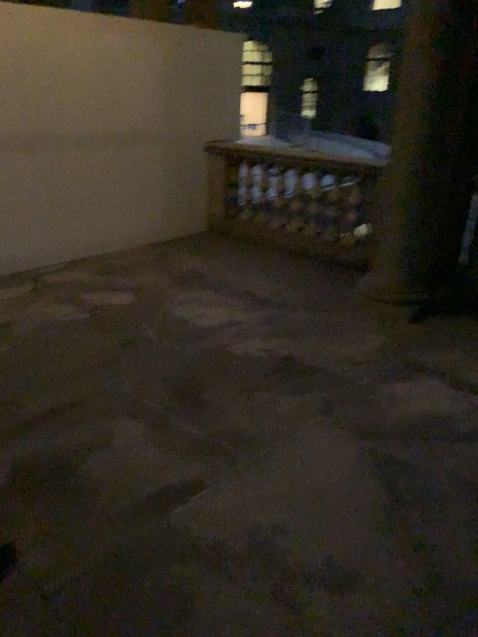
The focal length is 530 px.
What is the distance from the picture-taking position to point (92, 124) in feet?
15.6

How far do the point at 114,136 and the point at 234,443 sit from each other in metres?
3.48

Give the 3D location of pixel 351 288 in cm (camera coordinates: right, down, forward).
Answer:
(95, -19, 442)

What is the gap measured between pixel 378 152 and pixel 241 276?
1.56 metres

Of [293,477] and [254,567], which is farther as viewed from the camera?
[293,477]

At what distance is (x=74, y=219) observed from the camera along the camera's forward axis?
4898 mm

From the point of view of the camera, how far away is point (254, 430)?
8.61 ft

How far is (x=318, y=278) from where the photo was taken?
463cm

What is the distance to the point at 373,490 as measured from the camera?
2256 mm

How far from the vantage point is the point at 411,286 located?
4.13 m

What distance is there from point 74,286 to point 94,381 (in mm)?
1630

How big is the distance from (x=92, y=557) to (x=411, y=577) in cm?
112

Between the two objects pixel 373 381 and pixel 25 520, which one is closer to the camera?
pixel 25 520

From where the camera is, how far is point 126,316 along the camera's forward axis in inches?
153

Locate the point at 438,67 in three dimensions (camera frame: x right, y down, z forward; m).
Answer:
(1.30, -1.59, 3.44)

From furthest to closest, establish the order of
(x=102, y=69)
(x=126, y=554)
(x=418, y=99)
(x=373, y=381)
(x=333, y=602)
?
(x=102, y=69) → (x=418, y=99) → (x=373, y=381) → (x=126, y=554) → (x=333, y=602)

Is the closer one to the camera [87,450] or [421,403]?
[87,450]

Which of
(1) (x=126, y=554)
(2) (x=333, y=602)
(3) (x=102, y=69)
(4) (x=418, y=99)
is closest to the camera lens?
(2) (x=333, y=602)

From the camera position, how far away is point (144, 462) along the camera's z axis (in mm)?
2357

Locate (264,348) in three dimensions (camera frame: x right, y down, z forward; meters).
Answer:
(0.17, 0.24, 3.45)

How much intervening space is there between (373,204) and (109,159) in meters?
2.52

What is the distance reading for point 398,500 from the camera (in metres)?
2.20

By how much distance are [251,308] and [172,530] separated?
2.23m
